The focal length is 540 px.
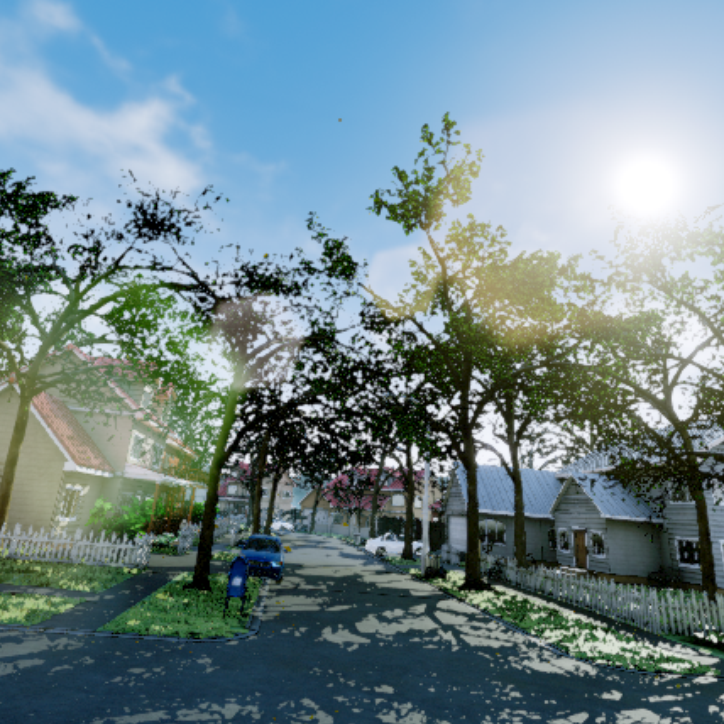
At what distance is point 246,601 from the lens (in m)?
15.2

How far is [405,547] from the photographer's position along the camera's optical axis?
36541mm

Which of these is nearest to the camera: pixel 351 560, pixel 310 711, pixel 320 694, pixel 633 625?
pixel 310 711

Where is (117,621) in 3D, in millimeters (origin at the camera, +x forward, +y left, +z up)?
(11354, 4998, -5206)

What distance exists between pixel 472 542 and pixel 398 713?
643 inches

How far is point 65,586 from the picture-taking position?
14.5m

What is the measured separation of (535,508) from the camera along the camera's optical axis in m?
39.5

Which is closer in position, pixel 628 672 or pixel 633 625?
pixel 628 672

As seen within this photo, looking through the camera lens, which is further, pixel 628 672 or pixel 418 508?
pixel 418 508

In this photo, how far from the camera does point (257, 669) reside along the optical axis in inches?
370

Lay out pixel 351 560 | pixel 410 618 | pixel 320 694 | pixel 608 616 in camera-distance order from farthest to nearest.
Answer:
pixel 351 560 → pixel 608 616 → pixel 410 618 → pixel 320 694

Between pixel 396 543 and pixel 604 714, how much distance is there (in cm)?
3224

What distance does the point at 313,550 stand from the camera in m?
39.6

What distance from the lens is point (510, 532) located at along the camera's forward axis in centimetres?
3889

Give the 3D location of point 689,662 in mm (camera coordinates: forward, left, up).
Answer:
(12892, -7083, -6454)

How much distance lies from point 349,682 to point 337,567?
19980 millimetres

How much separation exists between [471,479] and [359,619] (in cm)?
1097

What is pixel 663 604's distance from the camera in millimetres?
16670

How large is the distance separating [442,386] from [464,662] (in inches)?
766

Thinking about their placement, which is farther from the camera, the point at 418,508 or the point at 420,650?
the point at 418,508

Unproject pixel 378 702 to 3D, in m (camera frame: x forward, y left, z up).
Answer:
(8.32, -0.19, -4.83)

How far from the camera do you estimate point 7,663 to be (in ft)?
27.4

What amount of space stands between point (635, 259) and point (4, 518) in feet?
72.4
